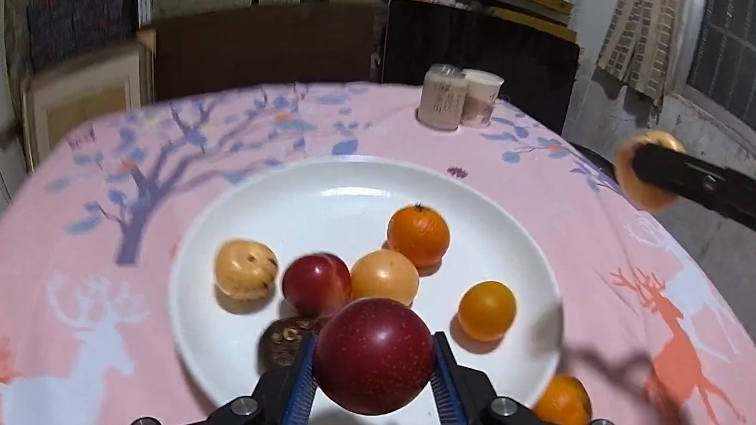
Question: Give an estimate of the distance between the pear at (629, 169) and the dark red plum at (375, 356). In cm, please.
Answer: It comes to 13.3 cm.

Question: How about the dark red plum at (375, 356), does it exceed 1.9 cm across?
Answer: yes

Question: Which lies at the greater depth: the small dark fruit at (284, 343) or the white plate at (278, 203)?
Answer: It's the white plate.

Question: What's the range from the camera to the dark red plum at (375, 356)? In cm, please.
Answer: About 10.0 cm from the camera.

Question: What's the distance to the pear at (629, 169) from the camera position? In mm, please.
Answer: Somewhere near 116 mm.

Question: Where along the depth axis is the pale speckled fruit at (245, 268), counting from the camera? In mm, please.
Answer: Roughly 191 mm.

